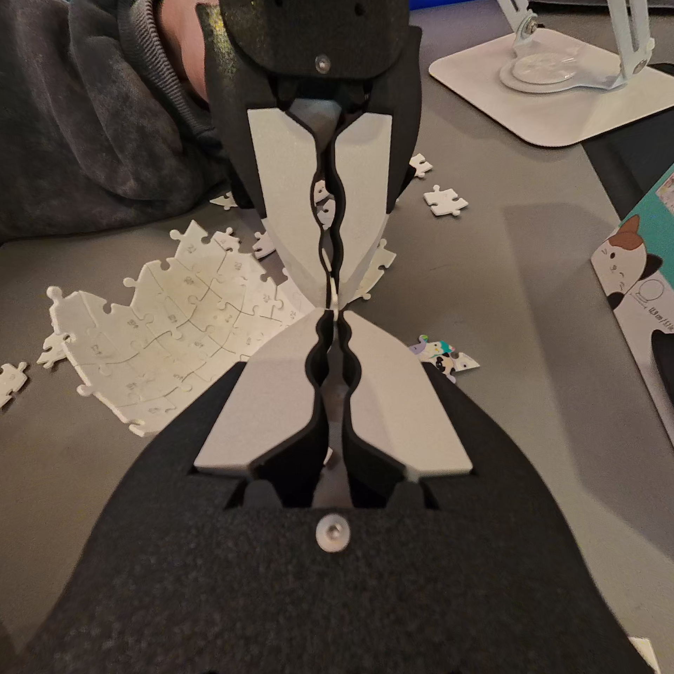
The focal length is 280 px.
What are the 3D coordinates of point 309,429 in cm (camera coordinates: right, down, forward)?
(-0.7, 2.3, 7.2)

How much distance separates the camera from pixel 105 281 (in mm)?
254

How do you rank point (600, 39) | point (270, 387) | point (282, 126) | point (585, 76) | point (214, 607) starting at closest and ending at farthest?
point (214, 607) → point (270, 387) → point (282, 126) → point (585, 76) → point (600, 39)

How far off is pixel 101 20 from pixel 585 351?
39.0cm

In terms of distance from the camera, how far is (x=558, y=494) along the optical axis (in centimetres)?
13.9

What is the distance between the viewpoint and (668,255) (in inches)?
5.64

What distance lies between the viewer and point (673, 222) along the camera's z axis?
0.141m

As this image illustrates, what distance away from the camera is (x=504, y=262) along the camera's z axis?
0.208m

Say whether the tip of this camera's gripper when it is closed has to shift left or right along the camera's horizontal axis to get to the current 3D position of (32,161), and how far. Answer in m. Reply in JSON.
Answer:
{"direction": "left", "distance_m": 0.274}

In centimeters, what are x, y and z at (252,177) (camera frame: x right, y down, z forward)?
(-3.7, -6.9, 12.2)

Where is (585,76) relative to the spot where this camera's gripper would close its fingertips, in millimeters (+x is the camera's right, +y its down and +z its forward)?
(256, -258, 148)

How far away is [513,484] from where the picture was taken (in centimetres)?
6.1

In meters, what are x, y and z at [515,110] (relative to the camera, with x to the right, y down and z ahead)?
(0.182, -0.232, 0.289)

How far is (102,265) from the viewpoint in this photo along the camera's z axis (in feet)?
0.868

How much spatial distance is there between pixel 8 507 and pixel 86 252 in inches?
8.59

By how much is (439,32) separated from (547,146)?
1.020ft

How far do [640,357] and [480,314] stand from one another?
0.278 ft

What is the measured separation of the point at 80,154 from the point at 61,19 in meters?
0.093

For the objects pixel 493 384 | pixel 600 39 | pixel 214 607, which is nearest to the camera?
pixel 214 607

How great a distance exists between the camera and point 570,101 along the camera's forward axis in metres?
0.282

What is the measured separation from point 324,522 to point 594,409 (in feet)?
0.580

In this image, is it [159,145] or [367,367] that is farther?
[159,145]

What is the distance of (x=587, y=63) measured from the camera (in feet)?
0.997

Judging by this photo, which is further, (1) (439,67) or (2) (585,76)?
(1) (439,67)

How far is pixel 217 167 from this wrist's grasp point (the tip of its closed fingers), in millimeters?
245

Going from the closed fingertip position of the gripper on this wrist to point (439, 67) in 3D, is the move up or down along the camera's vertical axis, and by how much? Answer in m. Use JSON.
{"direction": "up", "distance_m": 0.323}
